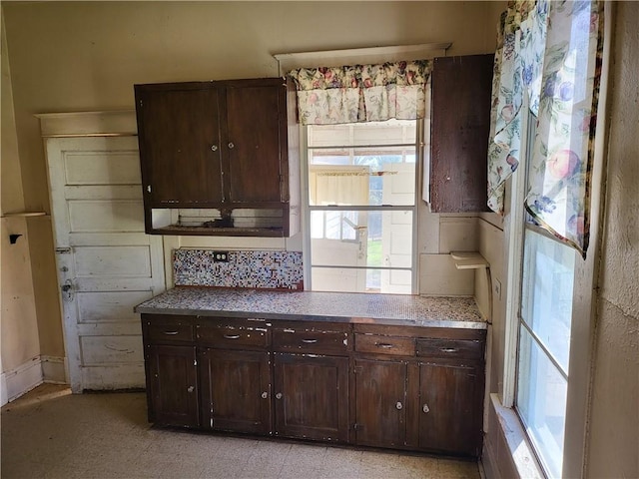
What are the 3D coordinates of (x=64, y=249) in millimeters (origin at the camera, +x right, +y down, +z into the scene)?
(-1975, 81, 3186)

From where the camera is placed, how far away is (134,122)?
3016 mm

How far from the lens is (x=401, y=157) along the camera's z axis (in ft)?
9.17

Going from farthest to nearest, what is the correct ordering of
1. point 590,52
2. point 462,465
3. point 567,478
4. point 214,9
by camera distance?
1. point 214,9
2. point 462,465
3. point 567,478
4. point 590,52

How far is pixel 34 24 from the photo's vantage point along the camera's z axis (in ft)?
9.96

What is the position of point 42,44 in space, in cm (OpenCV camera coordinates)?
(-206, -145, 305)

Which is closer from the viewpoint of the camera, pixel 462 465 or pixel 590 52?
pixel 590 52

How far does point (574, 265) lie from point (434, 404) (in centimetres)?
151

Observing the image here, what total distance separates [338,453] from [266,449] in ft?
1.50

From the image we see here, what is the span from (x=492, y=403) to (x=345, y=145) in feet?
5.94

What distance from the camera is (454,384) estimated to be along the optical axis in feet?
7.72

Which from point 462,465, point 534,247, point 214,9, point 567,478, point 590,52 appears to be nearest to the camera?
point 590,52

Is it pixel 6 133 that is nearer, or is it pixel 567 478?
pixel 567 478

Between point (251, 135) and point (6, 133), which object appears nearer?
point (251, 135)

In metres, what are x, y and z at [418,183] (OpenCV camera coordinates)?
(0.67, -0.38, 2.78)

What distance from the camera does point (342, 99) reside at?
268 centimetres

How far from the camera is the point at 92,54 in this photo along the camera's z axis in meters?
3.01

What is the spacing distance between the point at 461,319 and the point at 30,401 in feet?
10.6

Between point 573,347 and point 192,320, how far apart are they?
2.14 m

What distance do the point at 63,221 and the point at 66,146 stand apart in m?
0.57

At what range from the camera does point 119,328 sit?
326 centimetres

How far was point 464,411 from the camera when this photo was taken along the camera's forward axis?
236cm

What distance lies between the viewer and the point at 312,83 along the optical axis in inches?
106
